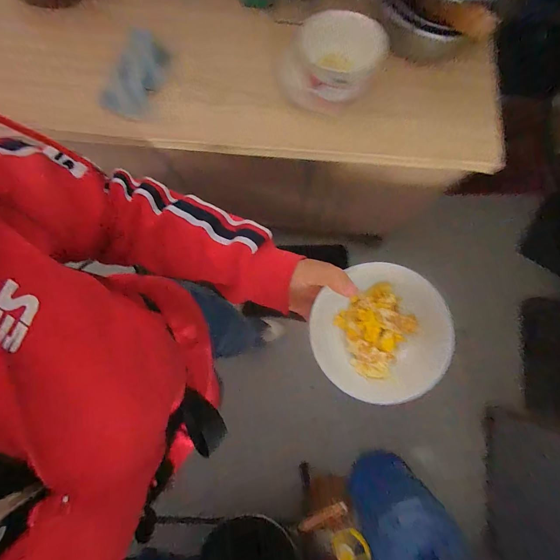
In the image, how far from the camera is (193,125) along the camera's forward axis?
0.635 metres

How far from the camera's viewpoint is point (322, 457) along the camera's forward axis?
126.7cm

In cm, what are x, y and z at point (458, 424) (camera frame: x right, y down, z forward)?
(78.3, 62.9, 129.4)

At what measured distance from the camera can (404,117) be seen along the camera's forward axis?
64.0 centimetres

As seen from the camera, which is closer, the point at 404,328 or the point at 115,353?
the point at 115,353

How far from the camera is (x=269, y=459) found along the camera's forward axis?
4.219ft

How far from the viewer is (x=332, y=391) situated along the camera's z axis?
1.421 meters

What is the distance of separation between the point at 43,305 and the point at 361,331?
0.845 feet

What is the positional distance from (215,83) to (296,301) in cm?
60.6

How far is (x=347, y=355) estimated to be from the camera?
30.7cm

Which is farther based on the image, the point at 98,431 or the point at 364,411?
the point at 364,411

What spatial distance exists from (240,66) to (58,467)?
2.548 ft

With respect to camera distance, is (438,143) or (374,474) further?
(374,474)

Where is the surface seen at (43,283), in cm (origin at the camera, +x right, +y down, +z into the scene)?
(-12.6, 0.1, 15.9)

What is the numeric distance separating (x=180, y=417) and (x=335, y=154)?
1.858ft

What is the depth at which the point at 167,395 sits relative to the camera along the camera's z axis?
0.326 meters

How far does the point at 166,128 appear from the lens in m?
0.637

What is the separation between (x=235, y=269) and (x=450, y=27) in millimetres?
611

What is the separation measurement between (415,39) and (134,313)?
819mm

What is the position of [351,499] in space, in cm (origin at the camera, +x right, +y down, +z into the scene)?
(26.7, 81.4, 112.2)

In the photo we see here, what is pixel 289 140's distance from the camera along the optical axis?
632 millimetres

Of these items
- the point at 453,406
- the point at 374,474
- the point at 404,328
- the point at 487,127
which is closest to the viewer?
the point at 404,328

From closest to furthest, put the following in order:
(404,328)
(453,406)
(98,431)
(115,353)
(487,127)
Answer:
(98,431) < (115,353) < (404,328) < (487,127) < (453,406)
